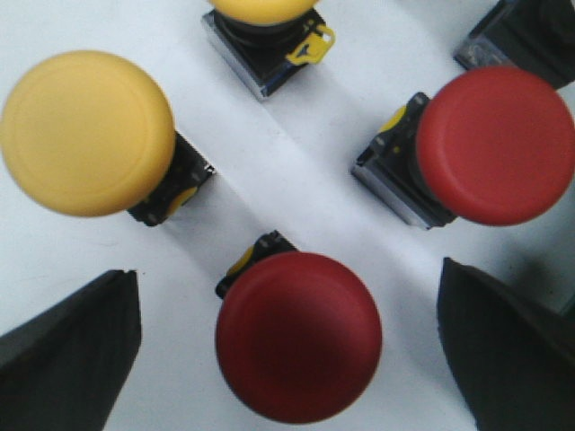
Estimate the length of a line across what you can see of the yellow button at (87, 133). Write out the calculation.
Real size ≈ 3.7 cm
Edges: (87, 51), (87, 215)
Apparent size = 215 - 51 = 164 px
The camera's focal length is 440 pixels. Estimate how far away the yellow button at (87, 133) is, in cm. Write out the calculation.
Distance = focal length × real size / apparent size = 440 × 3.7 / 164 = 9.9 cm
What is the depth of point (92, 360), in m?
0.081
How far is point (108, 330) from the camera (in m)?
0.088
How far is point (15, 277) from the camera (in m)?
0.168
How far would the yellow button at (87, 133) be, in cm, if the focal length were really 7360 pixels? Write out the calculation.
Distance = focal length × real size / apparent size = 7360 × 3.7 / 164 = 166.0 cm
